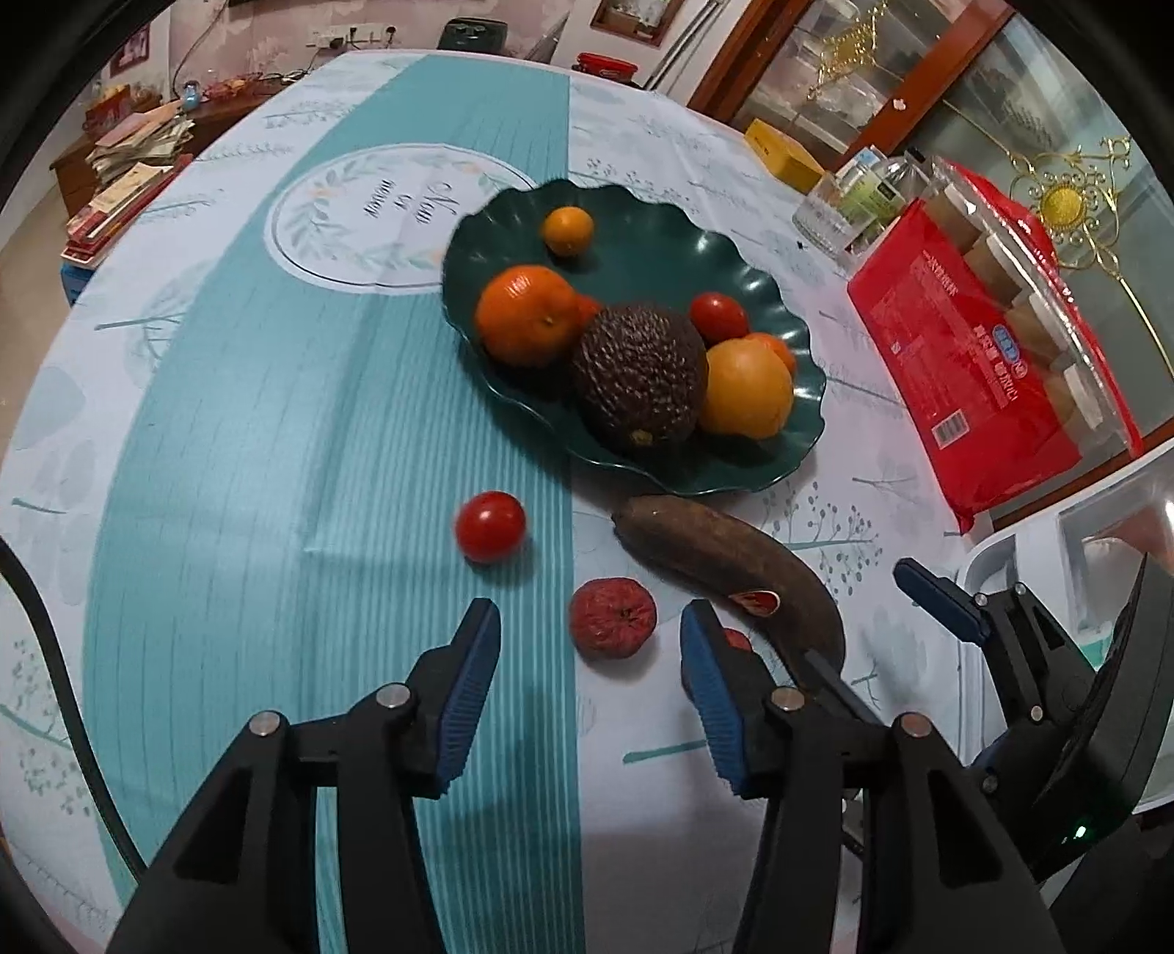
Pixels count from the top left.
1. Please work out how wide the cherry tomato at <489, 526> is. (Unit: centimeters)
3 centimeters
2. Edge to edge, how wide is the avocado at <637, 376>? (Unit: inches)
2 inches
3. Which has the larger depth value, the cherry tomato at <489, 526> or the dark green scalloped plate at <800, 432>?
the dark green scalloped plate
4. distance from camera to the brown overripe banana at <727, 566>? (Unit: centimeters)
18 centimeters
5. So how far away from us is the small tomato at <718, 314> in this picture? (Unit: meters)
0.24 meters
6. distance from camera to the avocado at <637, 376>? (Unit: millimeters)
170 millimeters
